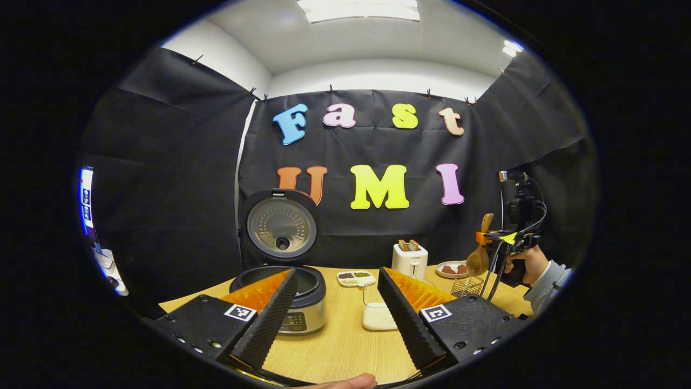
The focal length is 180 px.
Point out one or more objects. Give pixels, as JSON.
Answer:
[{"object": "wire chopstick holder", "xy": [467, 286]}, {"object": "clear rice container", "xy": [378, 314]}, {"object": "table", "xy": [345, 346]}, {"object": "rice cooker", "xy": [297, 303]}]

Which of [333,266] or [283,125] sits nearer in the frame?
[333,266]

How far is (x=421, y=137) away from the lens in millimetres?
1120

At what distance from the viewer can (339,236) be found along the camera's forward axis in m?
1.017

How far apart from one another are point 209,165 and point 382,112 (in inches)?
49.61

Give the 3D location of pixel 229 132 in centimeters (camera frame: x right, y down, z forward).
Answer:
(-77.8, -49.1, 89.7)

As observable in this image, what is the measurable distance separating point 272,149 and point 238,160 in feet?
0.884

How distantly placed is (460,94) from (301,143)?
1.698 m

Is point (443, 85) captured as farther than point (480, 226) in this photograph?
Yes

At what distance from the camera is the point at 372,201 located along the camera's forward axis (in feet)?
3.476

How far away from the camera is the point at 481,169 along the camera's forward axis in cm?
101.5

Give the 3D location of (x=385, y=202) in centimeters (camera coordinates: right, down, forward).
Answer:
(25.0, 4.3, 105.5)

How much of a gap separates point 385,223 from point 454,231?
501mm

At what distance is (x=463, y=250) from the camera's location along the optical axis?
952 mm

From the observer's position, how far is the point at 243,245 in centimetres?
95.1

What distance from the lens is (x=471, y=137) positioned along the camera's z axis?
1.051 metres

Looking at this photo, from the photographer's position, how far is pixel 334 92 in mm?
1177

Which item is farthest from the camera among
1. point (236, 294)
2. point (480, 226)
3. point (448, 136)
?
point (448, 136)
